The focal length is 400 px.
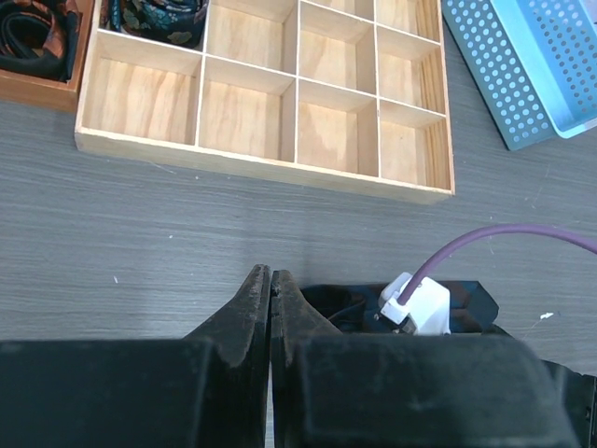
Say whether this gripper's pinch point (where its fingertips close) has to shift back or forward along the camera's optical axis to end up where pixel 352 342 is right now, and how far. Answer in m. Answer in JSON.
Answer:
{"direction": "back", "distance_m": 0.115}

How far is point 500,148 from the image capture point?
0.647 metres

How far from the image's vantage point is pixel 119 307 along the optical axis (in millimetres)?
386

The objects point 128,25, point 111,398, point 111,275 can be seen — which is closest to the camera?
point 111,398

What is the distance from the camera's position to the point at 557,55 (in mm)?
721

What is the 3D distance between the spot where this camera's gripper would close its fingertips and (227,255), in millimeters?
298

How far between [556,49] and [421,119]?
362 millimetres

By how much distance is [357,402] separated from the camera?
0.102 ft

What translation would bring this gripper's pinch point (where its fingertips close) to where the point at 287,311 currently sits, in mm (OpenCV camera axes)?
(8, 2, -51)

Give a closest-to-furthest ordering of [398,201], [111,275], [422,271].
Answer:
[422,271] → [111,275] → [398,201]

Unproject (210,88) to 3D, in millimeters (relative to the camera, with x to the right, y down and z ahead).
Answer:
(-104, -160, 470)

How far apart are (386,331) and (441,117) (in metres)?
0.326

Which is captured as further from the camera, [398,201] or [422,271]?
[398,201]

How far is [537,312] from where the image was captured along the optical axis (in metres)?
0.605

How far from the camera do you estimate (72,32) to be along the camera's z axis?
364 mm

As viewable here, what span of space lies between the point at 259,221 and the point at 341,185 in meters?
0.111

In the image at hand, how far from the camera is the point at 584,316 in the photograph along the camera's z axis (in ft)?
2.105

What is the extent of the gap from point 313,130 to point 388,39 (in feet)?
0.584

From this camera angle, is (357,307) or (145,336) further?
(357,307)

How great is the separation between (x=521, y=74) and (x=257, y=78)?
1.255 ft

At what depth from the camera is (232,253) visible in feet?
1.451

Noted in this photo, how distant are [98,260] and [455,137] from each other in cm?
51.5

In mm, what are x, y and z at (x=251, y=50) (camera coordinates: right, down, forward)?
(-60, -217, 503)

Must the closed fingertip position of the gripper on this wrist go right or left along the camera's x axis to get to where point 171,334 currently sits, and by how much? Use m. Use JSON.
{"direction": "left", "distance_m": 0.118}

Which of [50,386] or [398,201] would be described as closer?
[50,386]

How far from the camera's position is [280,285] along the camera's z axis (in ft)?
0.399

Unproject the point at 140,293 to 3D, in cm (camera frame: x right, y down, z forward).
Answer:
(-15.9, 7.0, 39.6)
